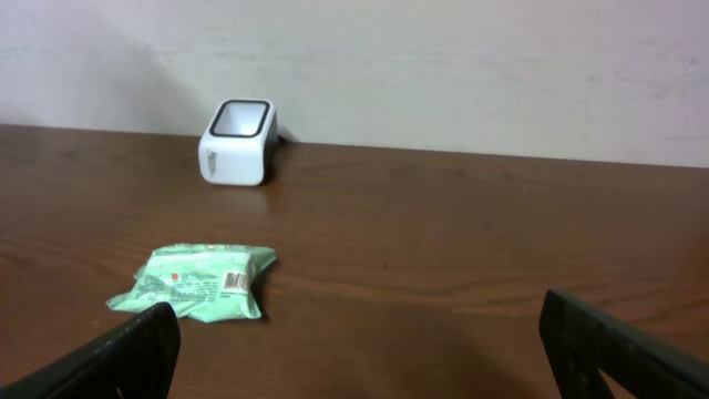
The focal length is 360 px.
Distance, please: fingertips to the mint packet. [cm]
24.5
